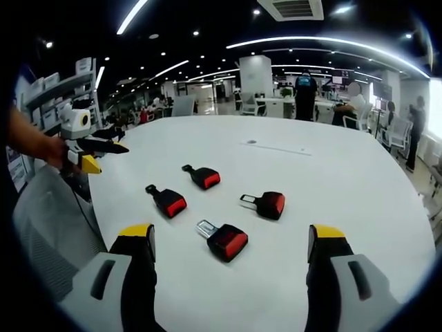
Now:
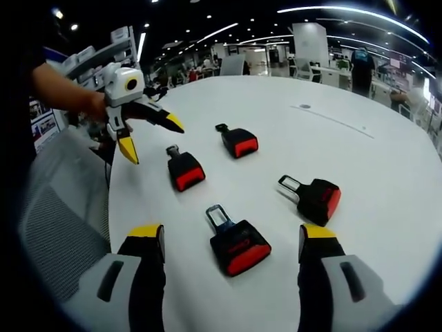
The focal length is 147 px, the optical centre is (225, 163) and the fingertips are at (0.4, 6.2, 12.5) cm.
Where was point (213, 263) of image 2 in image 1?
[211, 256]
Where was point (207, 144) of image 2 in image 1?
[178, 182]
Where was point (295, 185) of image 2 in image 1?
[252, 199]
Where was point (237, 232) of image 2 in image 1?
[224, 230]
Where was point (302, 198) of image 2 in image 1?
[259, 205]
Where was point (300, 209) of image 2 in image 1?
[259, 213]
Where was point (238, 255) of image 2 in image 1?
[230, 242]
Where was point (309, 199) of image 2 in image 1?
[263, 204]
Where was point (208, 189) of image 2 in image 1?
[191, 213]
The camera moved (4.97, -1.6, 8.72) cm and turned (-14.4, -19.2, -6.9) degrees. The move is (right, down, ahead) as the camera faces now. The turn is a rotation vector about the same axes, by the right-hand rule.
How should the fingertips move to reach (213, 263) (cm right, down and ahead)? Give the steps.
Match in image 1: (211, 256)
Lens distortion: large, but it has little effect on this depth
With the camera's turn undone = (211, 256) rotated by (14.4, 19.2, 6.9) degrees = (252, 212)
Shift in y = 212 − 263 = -51 px
Pixels from centre = 212 − 163 = 49 px
Depth = (focal length × move down − pixels from centre × move ahead) / shift = (147 × (-1.6) − 49 × 8.72) / (-51) = (-235.2 − 427.28) / (-51) = -662.48 / (-51) = 13.0 cm
Right of the camera ≈ -1.3 cm
Down from the camera ≈ 10.6 cm
Offset = (right, down, depth) − fingertips = (-1.3, 10.6, 13.0) − (0.4, 6.2, 12.5) = (-1.7, 4.4, 0.5) cm
Between the fingers? no
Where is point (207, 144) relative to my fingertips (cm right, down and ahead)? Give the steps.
Match in image 1: (178, 182)
Lens distortion: too large to triangulate
Depth ≈ 33.3 cm
Right of the camera = (x − centre x) × depth / focal length = (207 − 225) × 33.3 / 147 = -4.1 cm
Down from the camera = (y − centre y) × depth / focal length = (144 − 163) × 33.3 / 147 = -4.3 cm
Offset = (right, down, depth) − fingertips = (-4.1, -4.3, 33.3) − (0.4, 6.2, 12.5) = (-4.5, -10.5, 20.8) cm
Between the fingers? no
